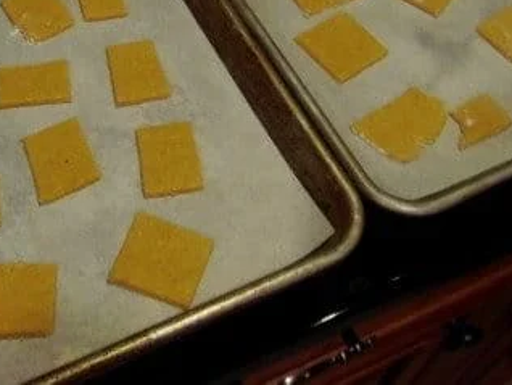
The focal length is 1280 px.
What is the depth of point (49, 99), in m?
0.781
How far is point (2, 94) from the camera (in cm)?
78.1
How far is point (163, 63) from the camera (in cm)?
79.9
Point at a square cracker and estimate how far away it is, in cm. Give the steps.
Position in the image: (161, 260)
Opposite edges: (119, 252), (205, 269)
Apparent size = sqrt((205 - 119)^2 + (269 - 252)^2) = 88 px
True size ≈ 4.9 cm
Depth = focal length * true size / apparent size = 1280 * 4.9 / 88 = 71.3 cm
